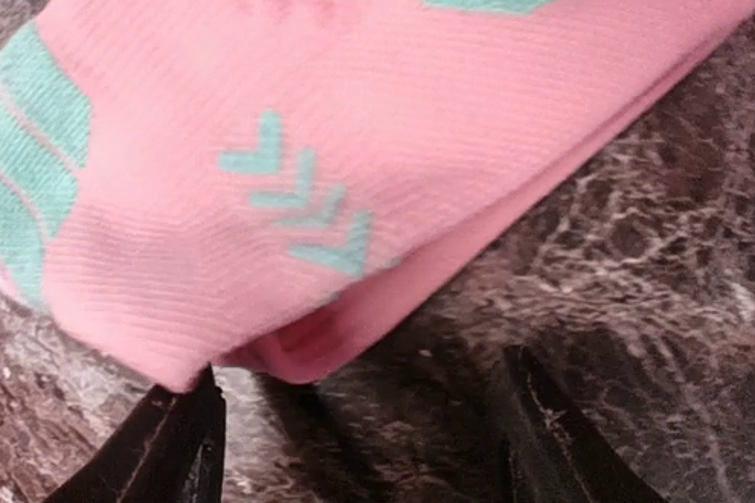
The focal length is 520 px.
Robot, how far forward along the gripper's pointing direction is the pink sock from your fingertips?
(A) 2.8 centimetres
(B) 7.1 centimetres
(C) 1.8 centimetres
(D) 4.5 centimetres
A
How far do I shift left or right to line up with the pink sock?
0.8 centimetres to the left
